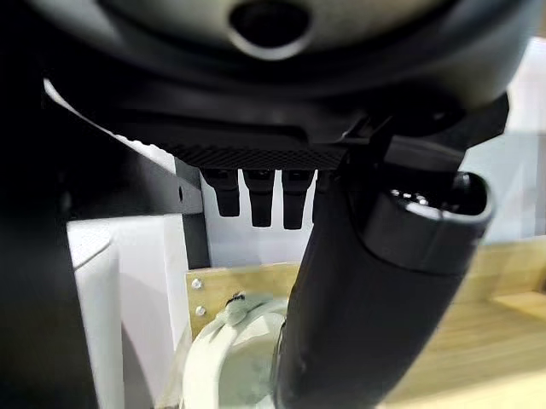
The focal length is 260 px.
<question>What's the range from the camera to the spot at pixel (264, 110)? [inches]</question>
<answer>approx. 2.0 inches</answer>
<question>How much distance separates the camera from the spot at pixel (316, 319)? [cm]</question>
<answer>approx. 6.7 centimeters</answer>
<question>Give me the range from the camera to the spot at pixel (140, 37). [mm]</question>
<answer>approx. 41 millimeters</answer>
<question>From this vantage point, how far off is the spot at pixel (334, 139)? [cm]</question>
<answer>approx. 5.8 centimeters</answer>
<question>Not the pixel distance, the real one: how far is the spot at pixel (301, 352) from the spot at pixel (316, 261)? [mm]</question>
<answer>approx. 28 millimeters</answer>
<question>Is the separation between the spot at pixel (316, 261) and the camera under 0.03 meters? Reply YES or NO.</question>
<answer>NO</answer>
